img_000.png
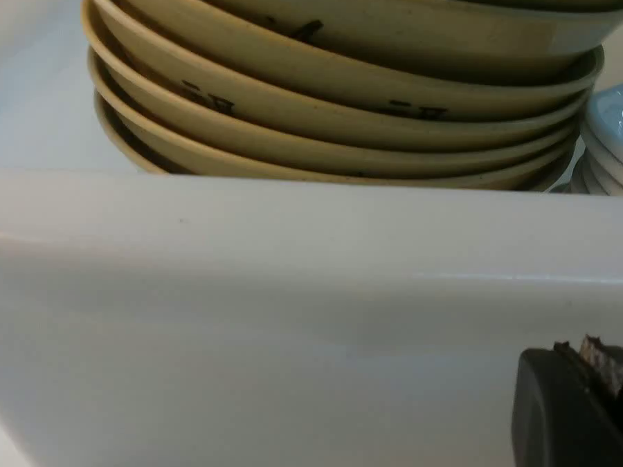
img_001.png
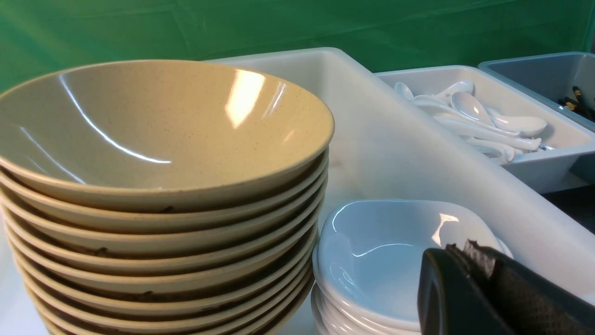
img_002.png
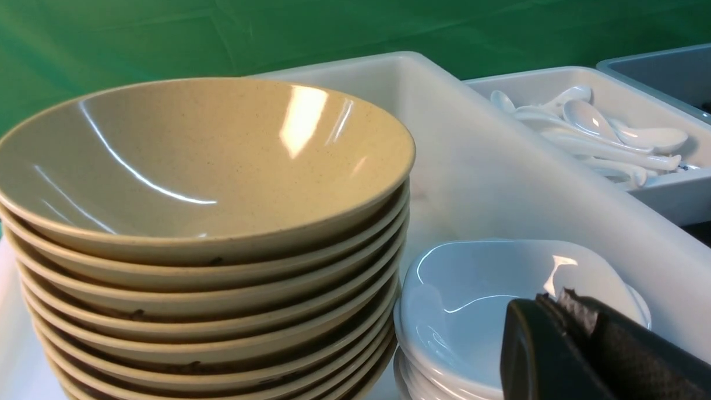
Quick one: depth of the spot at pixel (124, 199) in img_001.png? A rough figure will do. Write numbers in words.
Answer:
twenty centimetres
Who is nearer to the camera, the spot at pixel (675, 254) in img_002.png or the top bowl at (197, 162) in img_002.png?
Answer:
the spot at pixel (675, 254) in img_002.png
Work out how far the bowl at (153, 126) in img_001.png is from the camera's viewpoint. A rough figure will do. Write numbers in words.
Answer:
thirty-six centimetres
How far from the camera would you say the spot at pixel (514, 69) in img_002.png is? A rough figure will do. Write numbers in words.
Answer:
sixty-nine centimetres
